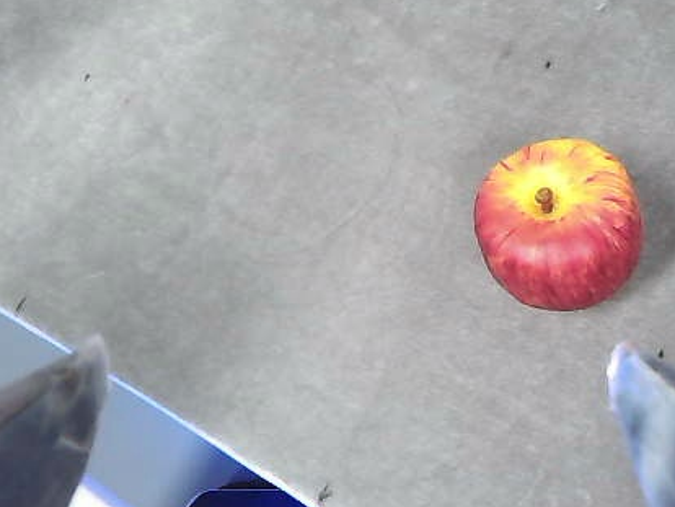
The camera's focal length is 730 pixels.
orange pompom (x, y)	can't see any orange pompom
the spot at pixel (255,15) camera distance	0.474 metres
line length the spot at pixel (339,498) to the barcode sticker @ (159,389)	barcode sticker not visible
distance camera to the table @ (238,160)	0.435 metres
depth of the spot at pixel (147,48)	0.494 metres
